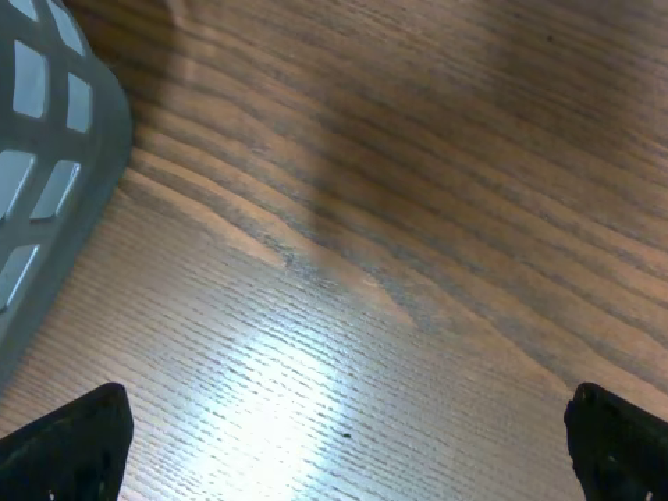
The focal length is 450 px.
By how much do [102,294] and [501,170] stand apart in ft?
0.595

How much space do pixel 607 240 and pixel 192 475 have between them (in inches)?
8.11

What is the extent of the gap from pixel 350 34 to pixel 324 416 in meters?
0.162

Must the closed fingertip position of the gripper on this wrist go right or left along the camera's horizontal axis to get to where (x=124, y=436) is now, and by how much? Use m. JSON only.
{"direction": "left", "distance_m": 0.045}

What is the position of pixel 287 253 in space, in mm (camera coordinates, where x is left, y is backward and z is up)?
(20, -194, -1)

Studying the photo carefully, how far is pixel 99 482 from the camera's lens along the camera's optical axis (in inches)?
3.38

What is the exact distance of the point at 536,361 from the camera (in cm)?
18.5

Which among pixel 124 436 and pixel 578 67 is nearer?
pixel 124 436

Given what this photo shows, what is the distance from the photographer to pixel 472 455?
19.0cm

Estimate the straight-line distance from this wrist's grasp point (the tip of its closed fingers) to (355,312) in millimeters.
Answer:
97

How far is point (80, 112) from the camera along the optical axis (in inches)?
5.67

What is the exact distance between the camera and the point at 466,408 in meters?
0.189

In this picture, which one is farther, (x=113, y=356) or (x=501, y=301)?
(x=113, y=356)

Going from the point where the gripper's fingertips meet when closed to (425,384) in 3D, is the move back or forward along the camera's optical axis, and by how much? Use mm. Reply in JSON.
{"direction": "forward", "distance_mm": 95}

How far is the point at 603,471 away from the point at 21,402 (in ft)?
0.778

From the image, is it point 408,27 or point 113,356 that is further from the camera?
point 113,356

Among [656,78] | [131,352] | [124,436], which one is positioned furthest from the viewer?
[131,352]

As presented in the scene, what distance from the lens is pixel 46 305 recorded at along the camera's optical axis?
198 mm

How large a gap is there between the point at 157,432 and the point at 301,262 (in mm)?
102

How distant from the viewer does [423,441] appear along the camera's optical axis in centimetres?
19.2

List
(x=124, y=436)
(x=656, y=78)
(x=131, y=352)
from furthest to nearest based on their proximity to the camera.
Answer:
(x=131, y=352)
(x=656, y=78)
(x=124, y=436)

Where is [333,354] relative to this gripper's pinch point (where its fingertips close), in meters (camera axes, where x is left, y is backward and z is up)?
(0.002, -0.099, -0.011)

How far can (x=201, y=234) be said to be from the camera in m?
0.198

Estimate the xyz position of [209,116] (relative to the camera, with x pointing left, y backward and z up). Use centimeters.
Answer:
(5.3, -19.4, 5.7)

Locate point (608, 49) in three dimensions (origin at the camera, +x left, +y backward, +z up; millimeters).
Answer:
(-109, -175, 80)

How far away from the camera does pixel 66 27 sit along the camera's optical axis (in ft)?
0.459

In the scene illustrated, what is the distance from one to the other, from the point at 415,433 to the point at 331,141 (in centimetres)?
12.9
